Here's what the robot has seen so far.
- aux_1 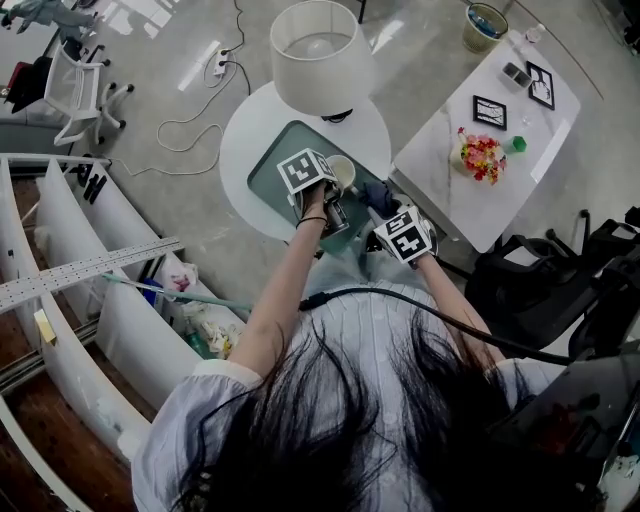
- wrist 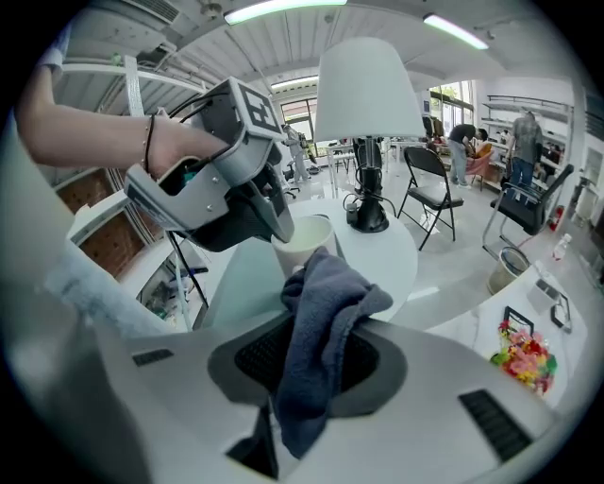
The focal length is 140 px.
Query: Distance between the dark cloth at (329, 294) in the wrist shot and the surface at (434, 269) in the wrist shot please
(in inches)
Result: 48.0
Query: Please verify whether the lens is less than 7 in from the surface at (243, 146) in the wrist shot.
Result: Yes
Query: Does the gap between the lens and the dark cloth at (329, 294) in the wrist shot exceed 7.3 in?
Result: No
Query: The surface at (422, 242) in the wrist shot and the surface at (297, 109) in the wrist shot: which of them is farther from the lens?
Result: surface at (297, 109) in the wrist shot
